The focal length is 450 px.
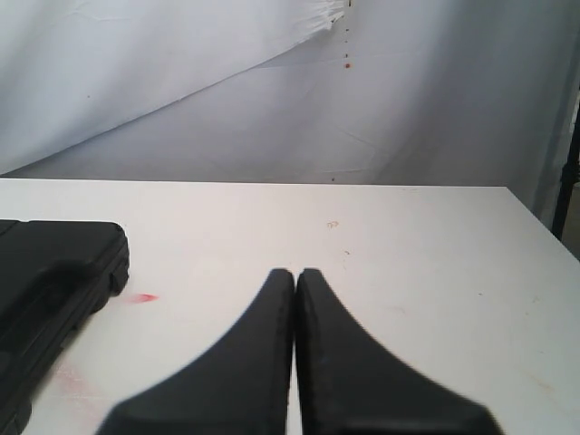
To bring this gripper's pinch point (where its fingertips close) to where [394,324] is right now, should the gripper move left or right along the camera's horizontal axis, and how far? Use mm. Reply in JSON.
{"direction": "right", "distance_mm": 97}

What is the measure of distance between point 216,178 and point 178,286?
0.551m

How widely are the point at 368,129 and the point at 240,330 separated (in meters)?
0.900

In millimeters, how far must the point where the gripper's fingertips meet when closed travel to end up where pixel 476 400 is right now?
293

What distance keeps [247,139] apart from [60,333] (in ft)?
2.139

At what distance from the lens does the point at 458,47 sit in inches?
34.71

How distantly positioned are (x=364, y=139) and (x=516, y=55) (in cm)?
32.9

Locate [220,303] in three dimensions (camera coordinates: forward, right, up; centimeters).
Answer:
(44.7, -6.8, -10.3)

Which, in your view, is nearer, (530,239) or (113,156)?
(530,239)

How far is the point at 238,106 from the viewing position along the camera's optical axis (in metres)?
0.930

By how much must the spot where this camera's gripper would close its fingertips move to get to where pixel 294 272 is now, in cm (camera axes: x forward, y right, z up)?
(37.3, 0.5, -4.7)

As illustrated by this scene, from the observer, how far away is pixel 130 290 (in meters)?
0.465

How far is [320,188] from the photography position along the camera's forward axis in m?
0.696

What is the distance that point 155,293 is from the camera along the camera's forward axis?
18.15 inches

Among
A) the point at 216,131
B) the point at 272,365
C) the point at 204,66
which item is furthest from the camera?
the point at 216,131

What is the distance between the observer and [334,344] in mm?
78

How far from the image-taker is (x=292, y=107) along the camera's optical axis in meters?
0.931

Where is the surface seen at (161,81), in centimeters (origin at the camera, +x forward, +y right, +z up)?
(90.4, -25.6, 23.9)

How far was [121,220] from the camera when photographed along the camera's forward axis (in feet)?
1.955

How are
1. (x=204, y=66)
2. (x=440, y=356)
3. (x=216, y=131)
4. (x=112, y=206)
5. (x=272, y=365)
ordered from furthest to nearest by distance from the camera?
(x=216, y=131), (x=204, y=66), (x=112, y=206), (x=440, y=356), (x=272, y=365)

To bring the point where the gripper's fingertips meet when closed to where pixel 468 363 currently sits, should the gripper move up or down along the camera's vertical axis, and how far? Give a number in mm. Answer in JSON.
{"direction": "down", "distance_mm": 104}

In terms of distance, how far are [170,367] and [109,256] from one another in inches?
5.18

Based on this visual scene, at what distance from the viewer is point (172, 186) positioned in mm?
698

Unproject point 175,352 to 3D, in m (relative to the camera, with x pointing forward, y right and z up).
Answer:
(0.388, -0.098, -0.132)

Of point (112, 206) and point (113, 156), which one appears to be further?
point (113, 156)

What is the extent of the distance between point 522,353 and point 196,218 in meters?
0.405

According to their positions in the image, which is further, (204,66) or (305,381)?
(204,66)
